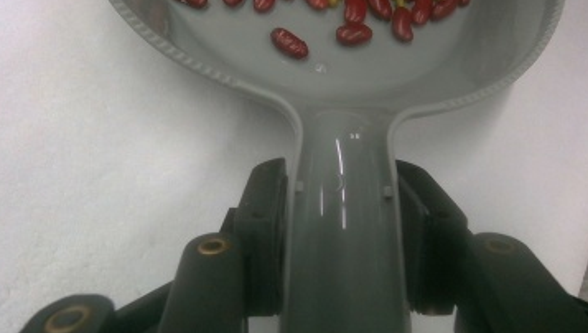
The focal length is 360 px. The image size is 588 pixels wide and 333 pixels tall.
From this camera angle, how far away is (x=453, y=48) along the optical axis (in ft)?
0.605

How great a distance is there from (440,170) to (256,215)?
0.116 m

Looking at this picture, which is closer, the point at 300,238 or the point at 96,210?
the point at 300,238

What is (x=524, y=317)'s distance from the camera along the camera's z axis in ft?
0.168

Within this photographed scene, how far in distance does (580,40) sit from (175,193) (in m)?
0.239

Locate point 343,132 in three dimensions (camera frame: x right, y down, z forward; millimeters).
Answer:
(13, -9, 94)

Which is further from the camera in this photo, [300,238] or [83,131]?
[83,131]

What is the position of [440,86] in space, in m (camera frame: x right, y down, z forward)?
(0.067, -0.037, 0.162)

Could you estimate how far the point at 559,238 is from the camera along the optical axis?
163mm

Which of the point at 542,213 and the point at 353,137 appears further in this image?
the point at 542,213

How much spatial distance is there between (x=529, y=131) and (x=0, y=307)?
236 mm

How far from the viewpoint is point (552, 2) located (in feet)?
0.508

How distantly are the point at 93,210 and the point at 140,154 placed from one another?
2.7 cm

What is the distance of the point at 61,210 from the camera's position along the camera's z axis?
5.33 inches

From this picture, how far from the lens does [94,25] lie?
15.7 cm

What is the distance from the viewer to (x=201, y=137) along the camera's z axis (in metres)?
0.152

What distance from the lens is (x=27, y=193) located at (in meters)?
0.135

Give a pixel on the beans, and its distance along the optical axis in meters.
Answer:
[348, 7], 0.181 meters

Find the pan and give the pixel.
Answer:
(198, 60)
